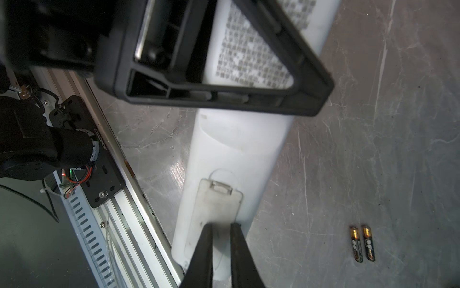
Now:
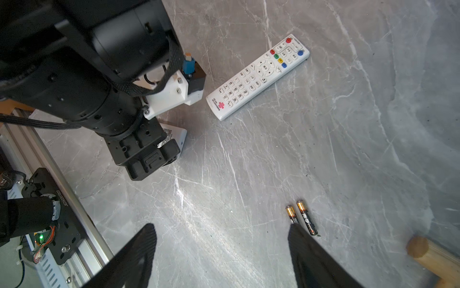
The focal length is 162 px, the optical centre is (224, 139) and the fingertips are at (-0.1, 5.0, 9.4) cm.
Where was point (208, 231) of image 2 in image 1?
[264, 224]
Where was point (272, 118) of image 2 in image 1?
[362, 137]
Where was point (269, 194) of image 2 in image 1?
[336, 210]
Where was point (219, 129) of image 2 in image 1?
[301, 128]
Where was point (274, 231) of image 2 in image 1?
[331, 244]
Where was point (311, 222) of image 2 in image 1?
[372, 249]
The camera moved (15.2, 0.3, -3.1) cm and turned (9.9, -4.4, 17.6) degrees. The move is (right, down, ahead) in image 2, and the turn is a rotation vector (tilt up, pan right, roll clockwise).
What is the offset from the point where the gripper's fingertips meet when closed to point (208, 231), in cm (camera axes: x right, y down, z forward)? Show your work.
Same point in image 1: (264, 224)
Lens distortion: small
Without the rotation = (264, 224) rotated by (-9.9, 4.4, -17.6) degrees = (315, 245)
Shift in x = 315 − 208 = 107 px
Pixels from centre = 315 − 224 = 91 px
Depth = (focal length × move right − pixels from centre × move ahead) ÷ shift = (162 × 15.2 − 91 × (-3.1)) ÷ 107 = (2462.4 − (-282.1)) ÷ 107 = 2744.5 ÷ 107 = 25.6 cm
Right of the camera ≈ -2.6 cm
Down from the camera ≈ 13.6 cm
From the fingertips = (right, down, depth) − fingertips = (-2.6, 13.6, 25.6) − (-0.1, 5.0, 9.4) = (-2.5, 8.6, 16.2) cm
Is that point where the fingertips would close? no
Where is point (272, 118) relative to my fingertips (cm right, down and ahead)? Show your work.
Same point in image 1: (362, 137)
Lens distortion: small
Without the rotation = (362, 137) rotated by (-9.9, 4.4, -17.6) degrees = (380, 119)
Shift in x = 380 − 272 = 108 px
Pixels from centre = 380 − 224 = 156 px
Depth = (focal length × move right − pixels from centre × move ahead) ÷ shift = (162 × 15.2 − 156 × (-3.1)) ÷ 108 = (2462.4 − (-483.6)) ÷ 108 = 2946 ÷ 108 = 27.3 cm
Right of the camera ≈ 8.1 cm
Down from the camera ≈ -3.3 cm
From the fingertips = (right, down, depth) − fingertips = (8.1, -3.3, 27.3) − (-0.1, 5.0, 9.4) = (8.2, -8.3, 17.9) cm
Is that point where the fingertips would close? no
